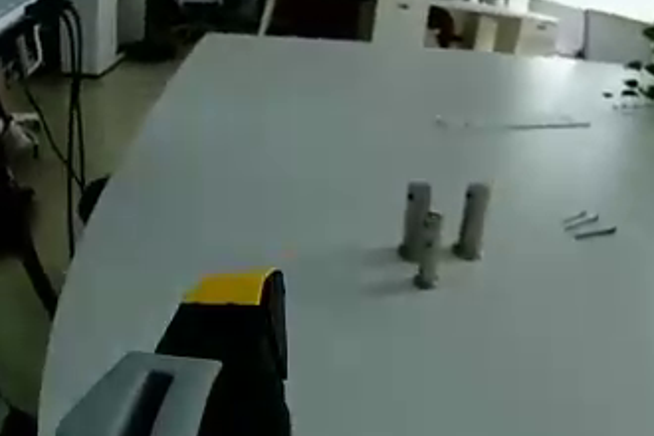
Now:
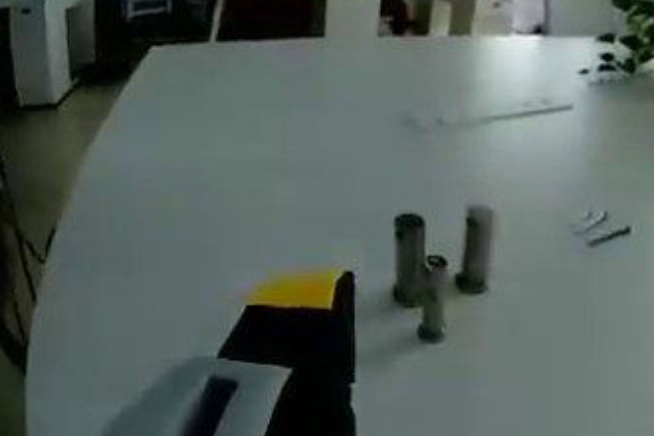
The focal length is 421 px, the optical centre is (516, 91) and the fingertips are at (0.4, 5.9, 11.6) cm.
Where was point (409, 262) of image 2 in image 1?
[414, 220]
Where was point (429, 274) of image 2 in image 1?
[427, 226]
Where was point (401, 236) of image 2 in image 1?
[411, 198]
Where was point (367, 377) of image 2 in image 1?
[362, 316]
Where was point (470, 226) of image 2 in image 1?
[468, 200]
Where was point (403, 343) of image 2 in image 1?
[400, 288]
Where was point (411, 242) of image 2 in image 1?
[418, 203]
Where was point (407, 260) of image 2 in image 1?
[413, 219]
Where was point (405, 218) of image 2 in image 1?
[416, 184]
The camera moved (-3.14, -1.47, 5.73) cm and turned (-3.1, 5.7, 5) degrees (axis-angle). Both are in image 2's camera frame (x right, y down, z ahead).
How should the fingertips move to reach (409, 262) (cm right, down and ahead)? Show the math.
Match in image 1: (414, 220)
Lens distortion: too large to triangulate
Depth ≈ 24.1 cm
Right of the camera ≈ -6.7 cm
Down from the camera ≈ 10.7 cm
From the fingertips = (right, down, depth) - fingertips = (-6.7, 10.7, 24.1) - (0.4, 5.9, 11.6) = (-7.1, 4.8, 12.5) cm
Between the fingers? no
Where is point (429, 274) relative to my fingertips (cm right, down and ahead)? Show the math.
Match in image 1: (427, 226)
Lens distortion: too large to triangulate
Depth ≈ 20.8 cm
Right of the camera ≈ -4.7 cm
Down from the camera ≈ 9.9 cm
From the fingertips = (right, down, depth) - fingertips = (-4.7, 9.9, 20.8) - (0.4, 5.9, 11.6) = (-5.1, 4.0, 9.2) cm
Between the fingers? no
